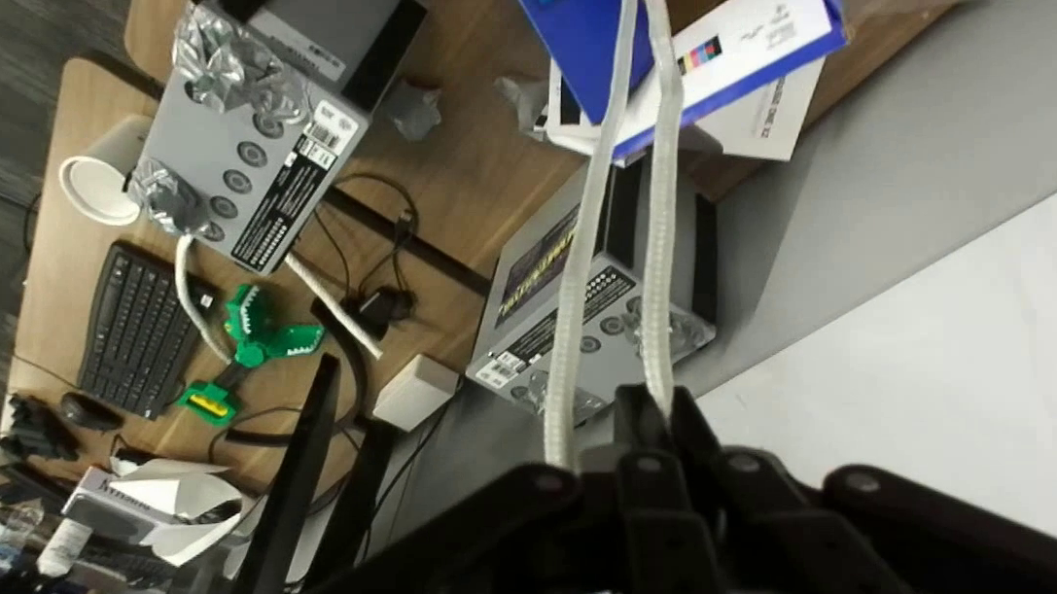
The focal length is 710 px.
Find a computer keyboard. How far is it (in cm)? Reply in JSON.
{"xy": [140, 331], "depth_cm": 113.3}
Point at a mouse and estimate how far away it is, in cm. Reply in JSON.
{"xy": [84, 411], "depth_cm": 136.2}
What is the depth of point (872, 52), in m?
0.651
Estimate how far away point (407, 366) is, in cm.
111.4
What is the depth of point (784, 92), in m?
0.566
